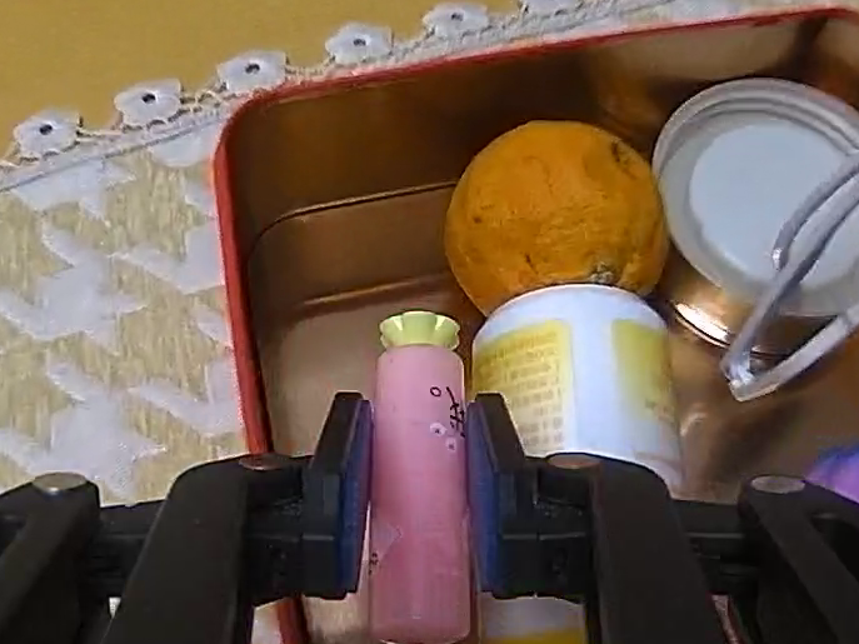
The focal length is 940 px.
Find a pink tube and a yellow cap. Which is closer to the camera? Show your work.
Pink tube: at (421, 582), depth ~ 13.5 cm
Yellow cap: at (414, 328), depth ~ 16.8 cm
Comparison: 13.5 < 16.8
Closer to the camera: pink tube
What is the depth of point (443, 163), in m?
0.255
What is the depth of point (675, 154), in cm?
25.0
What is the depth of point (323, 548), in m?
0.104
